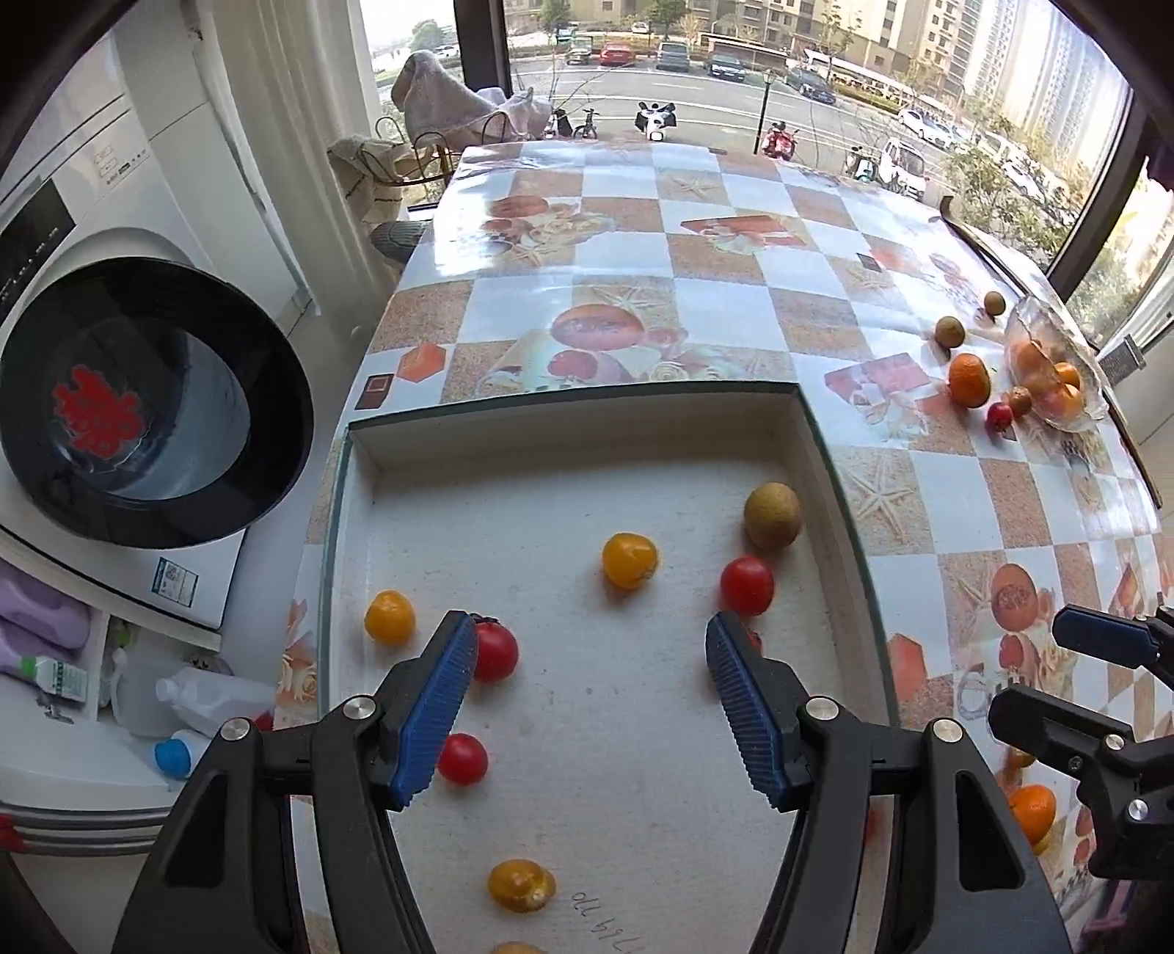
To place the red tomato located at <748, 581> at the orange located at <389, 621>, the robot would have to move it horizontally to the left in the image.
direction to move the small shiny yellow cherry tomato located at <629, 555> to reach the orange located at <389, 621>, left or right: left
In camera directions, the white tray located at <486, 508> must be moved to the small shiny yellow cherry tomato located at <629, 555> by 6.1 centimetres to the right, 1.7 centimetres down and 2.7 centimetres back.
